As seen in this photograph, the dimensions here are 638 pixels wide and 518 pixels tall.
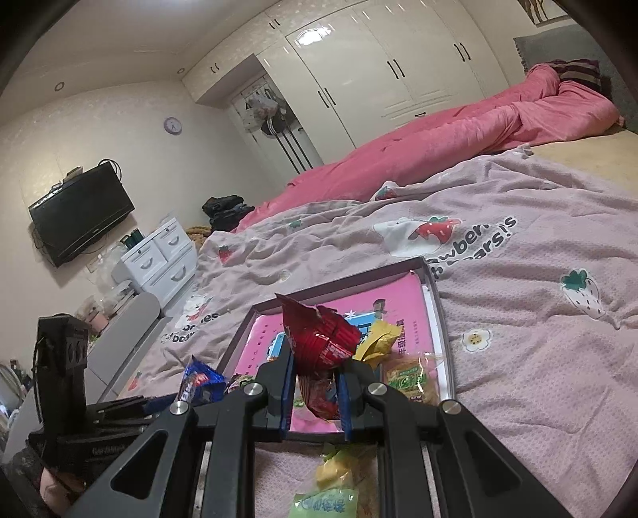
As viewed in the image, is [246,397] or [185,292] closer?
[246,397]

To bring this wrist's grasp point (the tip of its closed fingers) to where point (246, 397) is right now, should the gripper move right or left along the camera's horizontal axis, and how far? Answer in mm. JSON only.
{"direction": "left", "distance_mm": 25}

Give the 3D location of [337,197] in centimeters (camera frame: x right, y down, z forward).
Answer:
(6.2, -23.4, 67.7)

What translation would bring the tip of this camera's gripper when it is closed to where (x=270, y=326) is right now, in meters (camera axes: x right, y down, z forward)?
(-0.077, 0.043, 0.268)

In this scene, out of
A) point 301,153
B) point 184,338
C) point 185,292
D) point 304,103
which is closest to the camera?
point 184,338

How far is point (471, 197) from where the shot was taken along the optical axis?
14.54 inches

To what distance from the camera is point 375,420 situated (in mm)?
68

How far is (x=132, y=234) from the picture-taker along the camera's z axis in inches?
49.45

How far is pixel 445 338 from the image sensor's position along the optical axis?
0.199m

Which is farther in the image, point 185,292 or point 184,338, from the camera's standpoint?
point 185,292

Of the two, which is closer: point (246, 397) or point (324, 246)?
point (246, 397)

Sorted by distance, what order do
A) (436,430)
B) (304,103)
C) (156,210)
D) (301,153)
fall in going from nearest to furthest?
1. (436,430)
2. (156,210)
3. (304,103)
4. (301,153)

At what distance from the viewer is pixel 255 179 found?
3020 mm

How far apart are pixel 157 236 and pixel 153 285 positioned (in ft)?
1.104

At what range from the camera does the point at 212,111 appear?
247.5 centimetres

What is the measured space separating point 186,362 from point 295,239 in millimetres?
376

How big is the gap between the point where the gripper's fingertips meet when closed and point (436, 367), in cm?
13.4

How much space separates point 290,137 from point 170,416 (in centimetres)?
344.0

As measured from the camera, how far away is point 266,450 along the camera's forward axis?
21.1 cm

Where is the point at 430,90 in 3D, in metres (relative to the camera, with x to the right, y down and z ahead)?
(1.128, -1.868, 1.687)

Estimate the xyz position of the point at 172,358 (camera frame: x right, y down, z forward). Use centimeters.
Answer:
(-31.5, 17.4, 45.0)

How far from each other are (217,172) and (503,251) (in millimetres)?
2803

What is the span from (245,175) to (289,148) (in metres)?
0.724

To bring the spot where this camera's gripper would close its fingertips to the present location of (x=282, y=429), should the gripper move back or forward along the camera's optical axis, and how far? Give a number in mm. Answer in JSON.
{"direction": "back", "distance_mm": 61}

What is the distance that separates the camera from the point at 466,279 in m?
0.256

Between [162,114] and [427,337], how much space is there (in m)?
2.925

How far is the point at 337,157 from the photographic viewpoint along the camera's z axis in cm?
240.6
